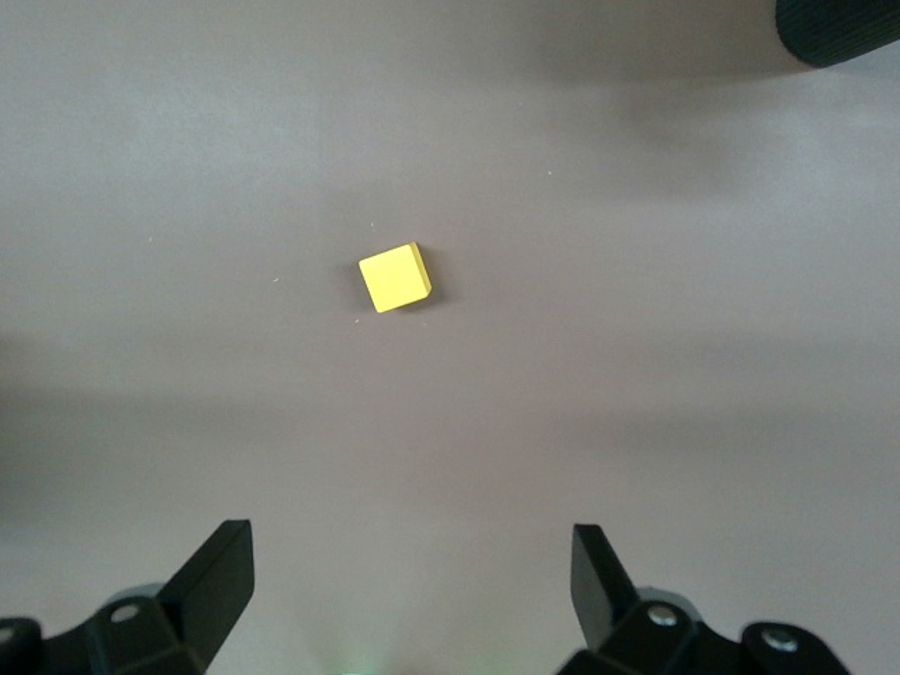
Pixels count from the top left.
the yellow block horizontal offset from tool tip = 3.7 cm left
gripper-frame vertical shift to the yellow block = 7.9 cm up
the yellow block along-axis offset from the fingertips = 32.4 cm
